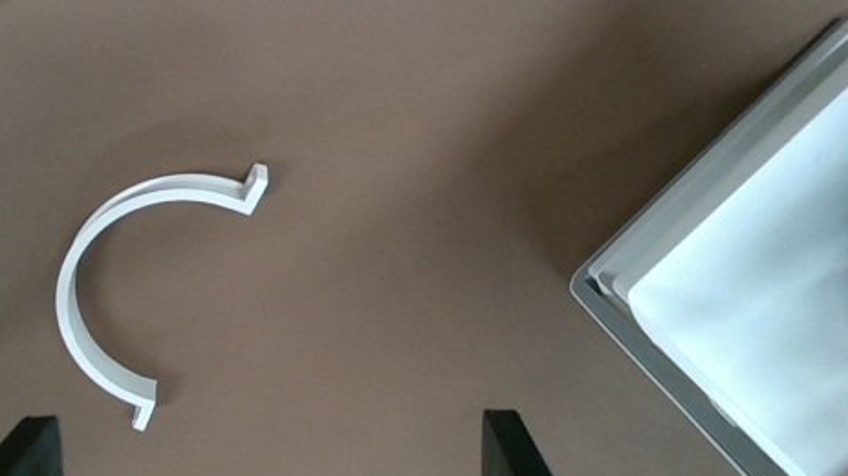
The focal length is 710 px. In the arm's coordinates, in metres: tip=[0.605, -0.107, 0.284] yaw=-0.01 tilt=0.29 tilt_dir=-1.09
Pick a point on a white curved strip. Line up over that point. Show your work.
White curved strip: pixel (239, 196)
Spot straight below the gripper: (235, 104)
Error right in the image ~ -0.002 m
Error up in the image ~ -0.053 m
Image right, in the arm's axes = (cos(yaw), sin(yaw)) = (cos(-0.01), sin(-0.01)) = (1.000, -0.010)
Image up, in the arm's axes = (-sin(yaw), cos(yaw)) = (0.010, 1.000)
Move = error right * image right + error up * image up = -0.002 * (1.000, -0.010) + (-0.053) * (0.010, 1.000) = (-0.003, -0.053) m
Target = tip + move = (0.605, -0.107) + (-0.003, -0.053) = (0.602, -0.160) m
Length of the move = sqrt((-0.003)**2 + (-0.053)**2) = 0.053 m
Lined up before moving (within 0.02 m)? 0.053 >= 0.02, so no
